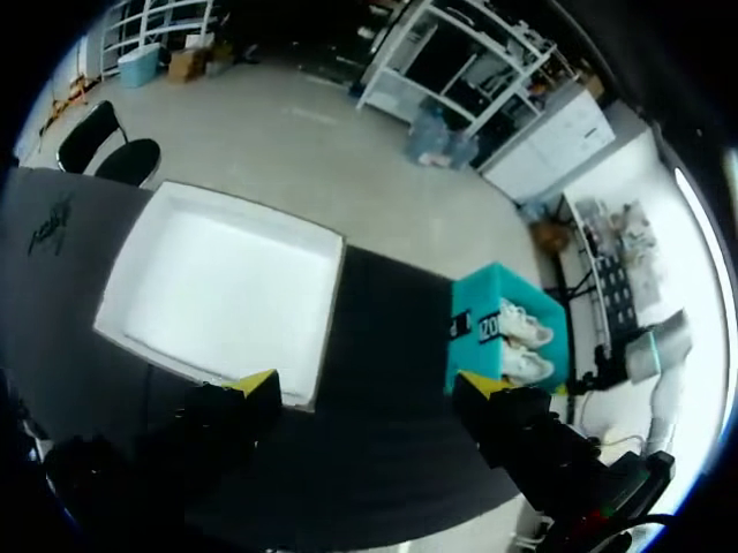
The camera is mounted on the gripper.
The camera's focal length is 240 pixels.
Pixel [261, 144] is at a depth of 5 feet.
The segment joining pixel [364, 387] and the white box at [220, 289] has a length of 1 foot.
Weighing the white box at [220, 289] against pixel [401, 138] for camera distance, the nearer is the white box at [220, 289].
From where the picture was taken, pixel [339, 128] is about 6 feet away.
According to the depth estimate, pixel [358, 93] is 7 feet from the camera.
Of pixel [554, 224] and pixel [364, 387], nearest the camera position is pixel [364, 387].
